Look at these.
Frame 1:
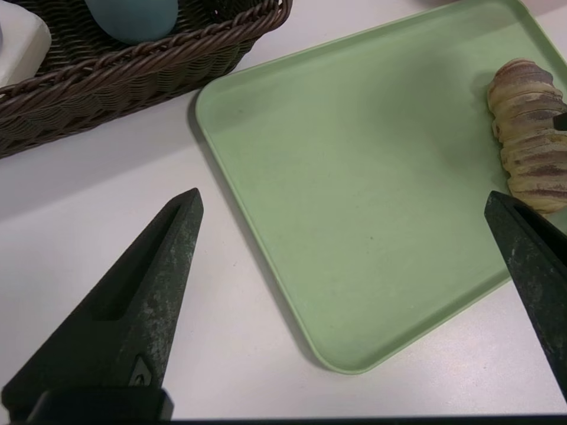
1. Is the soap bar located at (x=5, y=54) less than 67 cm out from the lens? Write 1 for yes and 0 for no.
1
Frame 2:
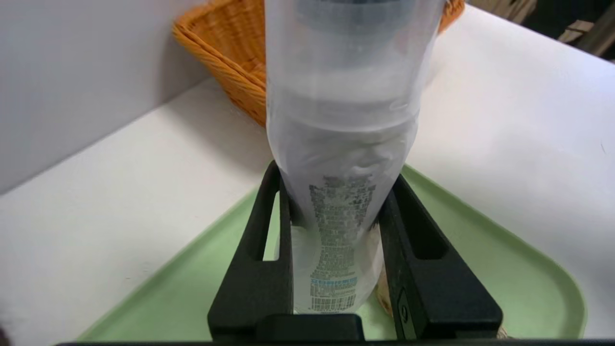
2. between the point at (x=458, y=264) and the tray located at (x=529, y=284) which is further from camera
The tray located at (x=529, y=284)
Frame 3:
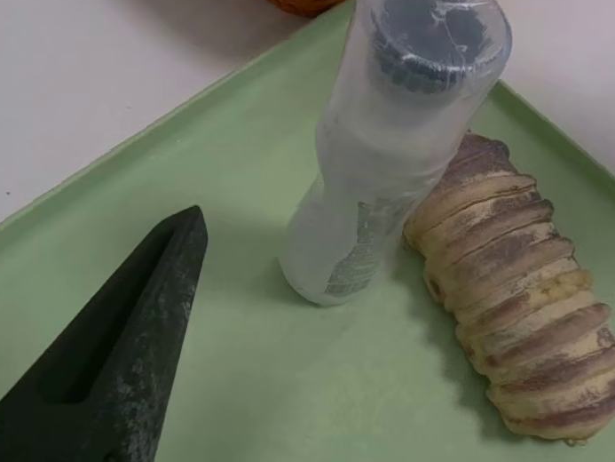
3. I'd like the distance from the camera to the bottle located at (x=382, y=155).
15.2 cm
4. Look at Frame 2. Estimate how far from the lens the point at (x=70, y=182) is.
27.8 cm
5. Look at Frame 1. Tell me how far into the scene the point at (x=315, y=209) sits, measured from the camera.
31.9 cm
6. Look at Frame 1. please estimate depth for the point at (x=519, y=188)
32.2 cm
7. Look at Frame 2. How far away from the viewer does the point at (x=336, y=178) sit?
11.2 cm
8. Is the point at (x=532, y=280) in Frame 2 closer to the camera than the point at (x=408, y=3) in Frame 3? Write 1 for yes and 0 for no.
0
